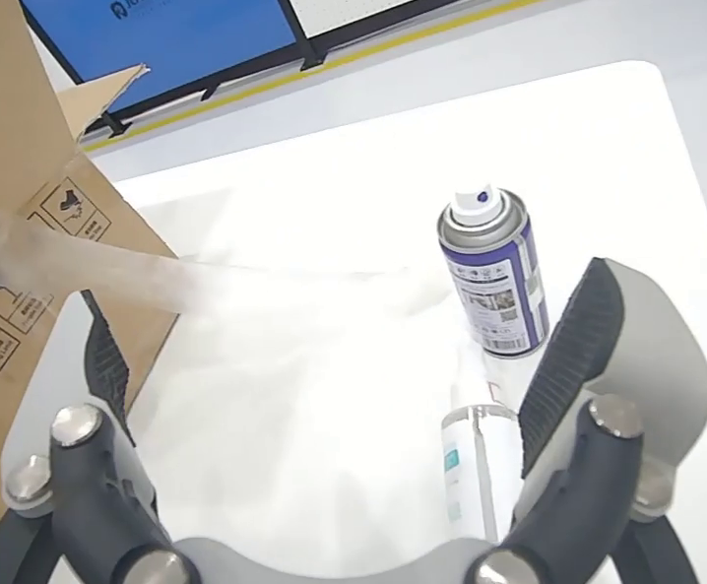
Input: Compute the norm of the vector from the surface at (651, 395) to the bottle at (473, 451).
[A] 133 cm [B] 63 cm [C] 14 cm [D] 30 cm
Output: [C] 14 cm
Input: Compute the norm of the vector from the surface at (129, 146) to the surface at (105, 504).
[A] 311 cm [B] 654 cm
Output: [A] 311 cm
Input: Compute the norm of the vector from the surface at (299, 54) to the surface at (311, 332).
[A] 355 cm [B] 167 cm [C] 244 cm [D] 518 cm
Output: [C] 244 cm
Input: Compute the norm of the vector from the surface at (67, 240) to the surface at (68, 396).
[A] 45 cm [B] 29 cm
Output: [B] 29 cm
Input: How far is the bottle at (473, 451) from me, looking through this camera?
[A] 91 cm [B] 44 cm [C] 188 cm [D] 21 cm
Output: [D] 21 cm
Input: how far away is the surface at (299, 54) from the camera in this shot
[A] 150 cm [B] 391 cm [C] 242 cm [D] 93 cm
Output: [C] 242 cm
